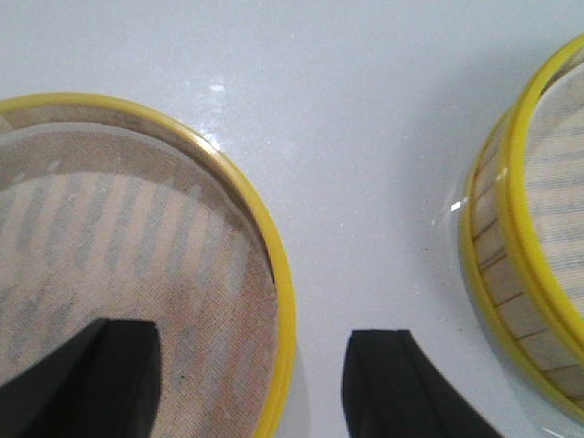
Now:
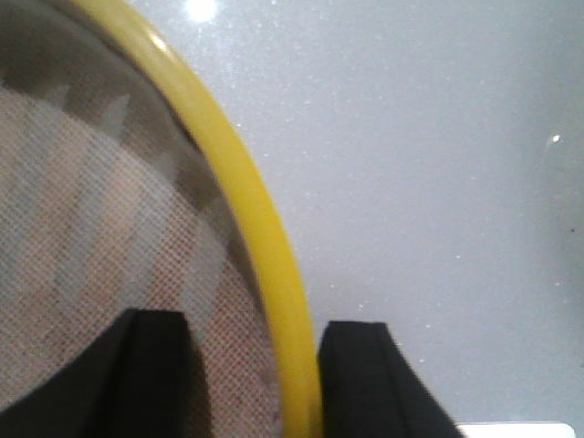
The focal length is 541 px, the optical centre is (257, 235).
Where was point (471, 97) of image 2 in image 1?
[364, 188]
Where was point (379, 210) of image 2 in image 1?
[319, 244]
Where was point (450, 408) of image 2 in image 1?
hidden
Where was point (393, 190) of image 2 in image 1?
[326, 234]
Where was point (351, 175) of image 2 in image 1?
[304, 227]
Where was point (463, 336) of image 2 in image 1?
[366, 307]
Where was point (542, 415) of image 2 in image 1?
hidden
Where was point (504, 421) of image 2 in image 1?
hidden
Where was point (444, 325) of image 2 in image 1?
[355, 302]
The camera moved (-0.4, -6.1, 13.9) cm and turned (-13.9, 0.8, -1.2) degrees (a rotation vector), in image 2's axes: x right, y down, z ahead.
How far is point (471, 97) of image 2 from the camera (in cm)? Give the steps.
Match in image 1: (364, 188)
Lens distortion: small
Without the rotation = (364, 188) rotated by (13.9, -0.8, 1.2) degrees = (364, 53)
Disparity in x = 364 - 471 = -107 px
Pixels from centre = 364 - 257 = 107 px
Depth = (focal length × move right - pixels from centre × move ahead) / disparity = (541 × (-0.4) - 107 × 13.9) / (-107) = (-216.4 - 1487.3) / (-107) = -1703.7 / (-107) = 15.9 cm
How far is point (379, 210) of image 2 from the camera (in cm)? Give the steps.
Match in image 1: (319, 244)
Lens distortion: small
Without the rotation = (319, 244) rotated by (13.9, -0.8, 1.2) degrees = (314, 112)
Disparity in y = 112 - 210 = -98 px
Pixels from centre = 112 - 235 = -123 px
Depth = (focal length × move down - pixels from centre × move ahead) / disparity = (541 × (-6.1) - (-123) × 13.9) / (-98) = (-3300.1 - (-1709.7)) / (-98) = -1590.4 / (-98) = 16.2 cm
